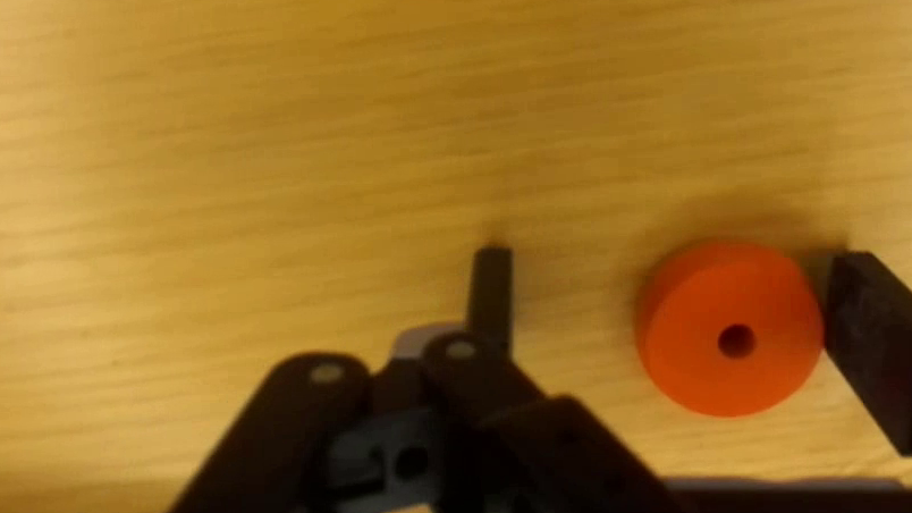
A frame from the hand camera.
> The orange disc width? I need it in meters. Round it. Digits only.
0.04
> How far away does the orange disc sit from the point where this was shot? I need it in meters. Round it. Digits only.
0.17
